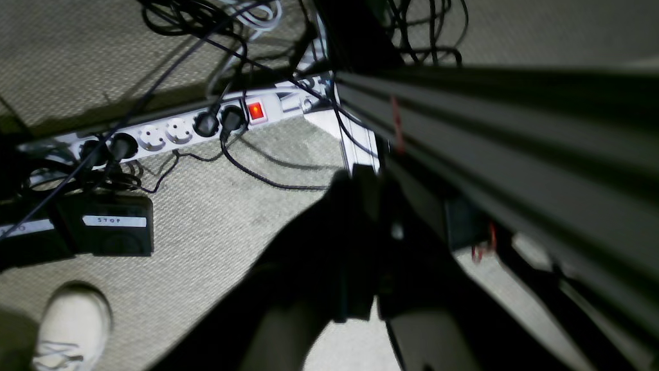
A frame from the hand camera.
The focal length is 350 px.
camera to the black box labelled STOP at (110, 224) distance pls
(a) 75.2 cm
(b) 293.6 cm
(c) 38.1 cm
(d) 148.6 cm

(a)

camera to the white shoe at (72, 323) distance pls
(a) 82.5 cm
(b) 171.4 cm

(a)

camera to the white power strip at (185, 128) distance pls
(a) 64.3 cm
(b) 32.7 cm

(a)

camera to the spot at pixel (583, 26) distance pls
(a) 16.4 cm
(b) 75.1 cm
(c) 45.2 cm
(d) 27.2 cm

(b)

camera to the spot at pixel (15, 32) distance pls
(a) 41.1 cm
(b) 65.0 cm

(b)

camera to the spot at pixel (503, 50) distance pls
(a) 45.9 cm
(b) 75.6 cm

(b)

